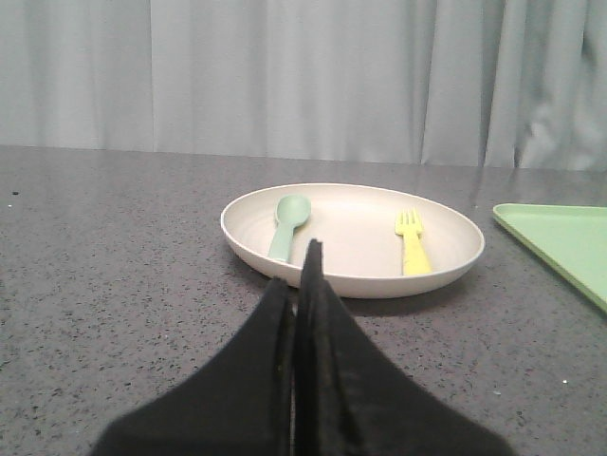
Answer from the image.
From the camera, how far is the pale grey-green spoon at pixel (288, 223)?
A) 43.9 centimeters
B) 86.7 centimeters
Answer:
A
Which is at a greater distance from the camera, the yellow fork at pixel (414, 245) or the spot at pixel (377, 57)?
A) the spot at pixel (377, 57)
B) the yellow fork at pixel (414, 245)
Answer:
A
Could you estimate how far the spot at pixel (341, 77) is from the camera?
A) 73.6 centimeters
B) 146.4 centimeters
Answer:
A
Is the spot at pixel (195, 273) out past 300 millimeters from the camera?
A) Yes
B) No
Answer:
A
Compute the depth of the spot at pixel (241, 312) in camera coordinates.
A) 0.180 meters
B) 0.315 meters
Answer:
B
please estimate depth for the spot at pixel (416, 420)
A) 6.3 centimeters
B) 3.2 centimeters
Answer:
A
